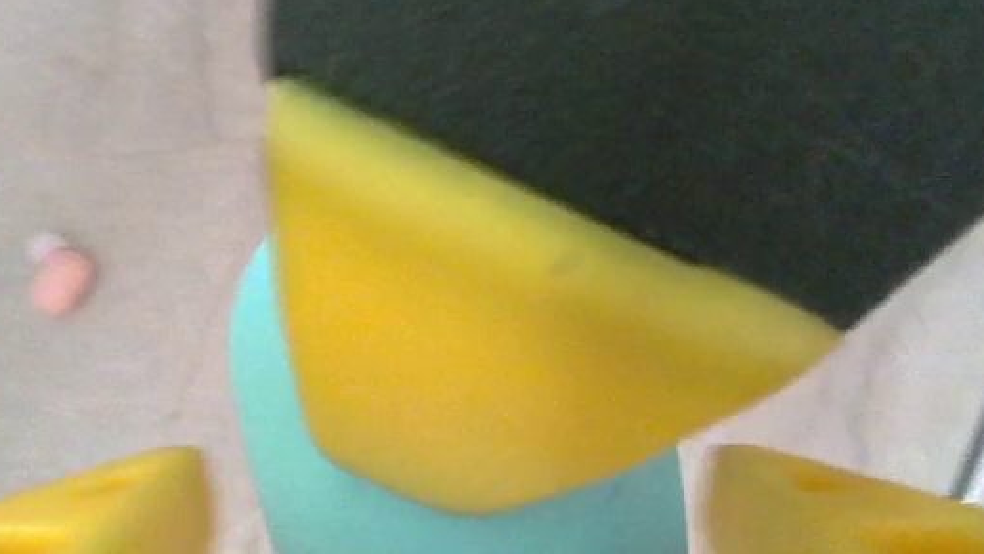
Q1. If this photo were flipped top-to-bottom, on which side would the pink earbud located at (58, 279) appear, left or right?
A1. Left.

Q2. Hit the pink earbud located at (58, 279) sideways toward the farthest side edge of the frame. Which way is that, right or left?
A2. Right.

